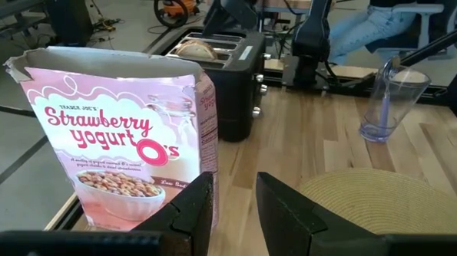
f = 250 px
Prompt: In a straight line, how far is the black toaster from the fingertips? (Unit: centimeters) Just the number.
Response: 38.2

